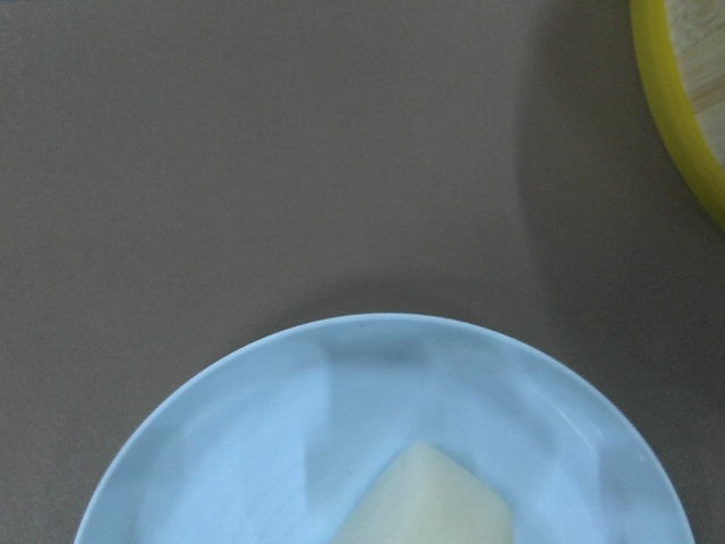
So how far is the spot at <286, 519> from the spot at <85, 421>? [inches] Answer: 2.9 inches
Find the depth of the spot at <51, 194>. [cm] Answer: 17.1 centimeters
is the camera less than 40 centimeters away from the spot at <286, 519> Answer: yes
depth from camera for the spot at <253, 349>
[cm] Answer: 14.9 centimeters
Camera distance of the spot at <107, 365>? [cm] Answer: 17.1 centimeters
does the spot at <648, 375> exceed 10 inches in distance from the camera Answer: no
